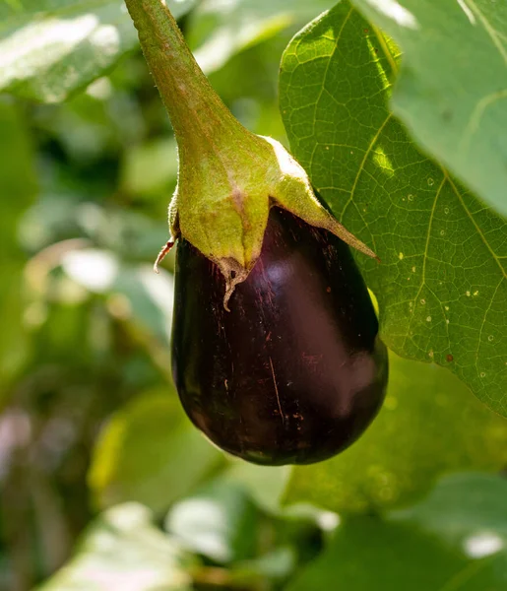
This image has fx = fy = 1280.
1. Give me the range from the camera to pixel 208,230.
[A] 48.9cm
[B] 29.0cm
A
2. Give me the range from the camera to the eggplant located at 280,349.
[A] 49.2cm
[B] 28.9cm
A
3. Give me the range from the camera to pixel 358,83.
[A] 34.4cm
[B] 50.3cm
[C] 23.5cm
B
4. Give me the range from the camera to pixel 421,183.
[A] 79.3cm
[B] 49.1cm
B
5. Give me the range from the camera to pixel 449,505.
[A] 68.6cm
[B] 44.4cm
A
